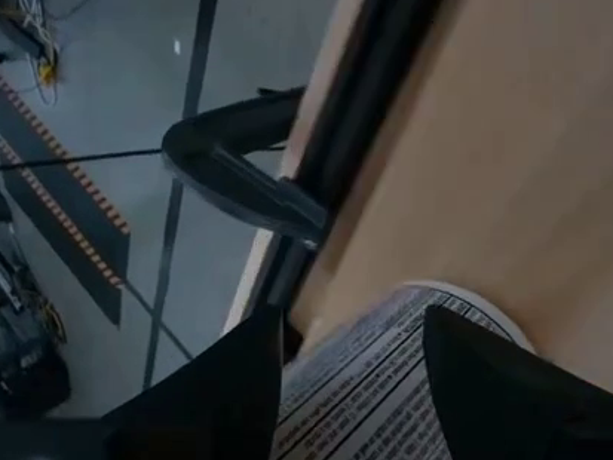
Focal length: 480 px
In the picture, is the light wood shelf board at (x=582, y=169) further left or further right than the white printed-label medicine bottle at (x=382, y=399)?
right
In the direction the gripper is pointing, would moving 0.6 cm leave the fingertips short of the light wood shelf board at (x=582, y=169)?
Yep
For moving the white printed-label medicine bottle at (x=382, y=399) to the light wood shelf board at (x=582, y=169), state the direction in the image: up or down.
up
